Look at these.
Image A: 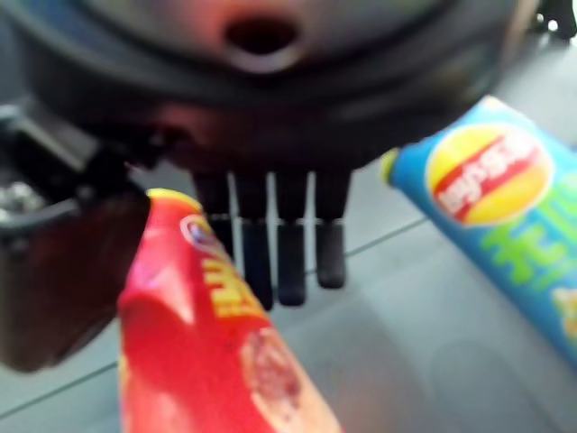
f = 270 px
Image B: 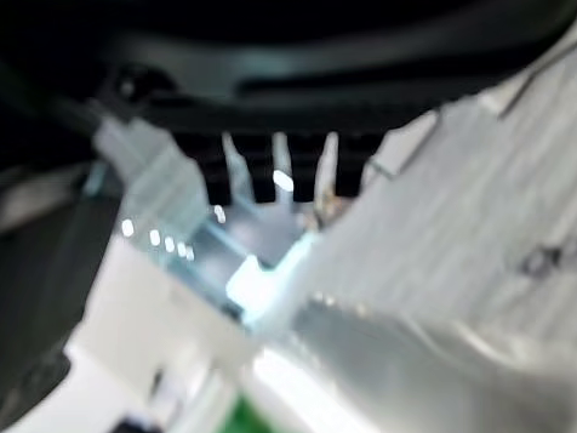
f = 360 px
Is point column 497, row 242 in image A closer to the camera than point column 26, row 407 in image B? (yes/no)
no
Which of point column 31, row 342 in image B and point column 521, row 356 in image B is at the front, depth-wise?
point column 31, row 342 in image B
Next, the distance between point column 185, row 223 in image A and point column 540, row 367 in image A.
27.2 cm
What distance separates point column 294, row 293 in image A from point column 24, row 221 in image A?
9.2 cm
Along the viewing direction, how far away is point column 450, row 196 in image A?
14.1 cm
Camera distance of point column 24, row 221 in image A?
4.9 cm
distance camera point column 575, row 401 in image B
12.3 cm
